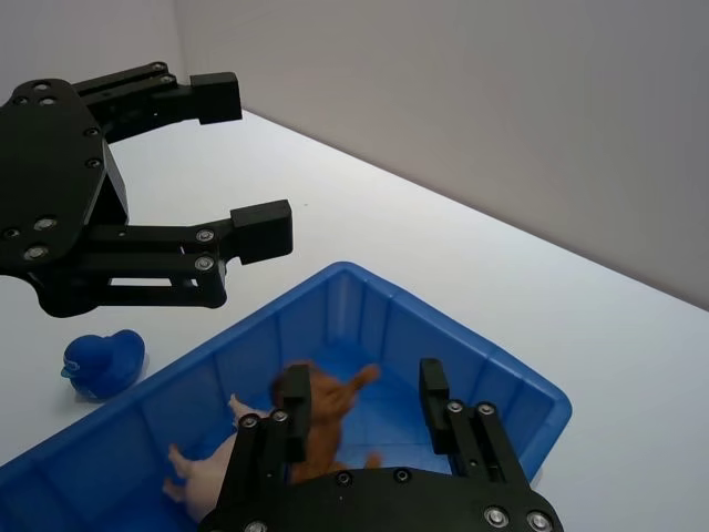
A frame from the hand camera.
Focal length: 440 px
(1) How far is point x=681, y=69 to point x=396, y=410? Report lengths in cm.
Solution: It comes to 35.6 centimetres.
(2) Depth of the small blue duck-like toy at x=103, y=364 from the viewer? Report lengths in cm.
Solution: The small blue duck-like toy at x=103, y=364 sits about 28.7 centimetres away.
(3) From this vantage point, how far off is point x=487, y=357? Report lengths in cm.
Solution: Roughly 26.2 centimetres from the viewpoint.
(4) How far is point x=567, y=155 from me, looking through this camera? Report lengths in cm.
Solution: It's roughly 44.0 centimetres from the lens.
(5) Is it the case that point x=681, y=69 lies farther from the camera than point x=494, y=251? Reply YES or NO.
Solution: NO
(6) Camera-to-point x=701, y=273 range? Report lengths in cm.
Solution: 40.9 centimetres or so.
(7) Which lies at a shorter distance from the camera: point x=312, y=147 or point x=396, y=410?
Solution: That would be point x=396, y=410.
(8) How far apart, point to point, are the small blue duck-like toy at x=103, y=364 and point x=487, y=357? Report lengths in cm.
Solution: Close to 24.8 centimetres.
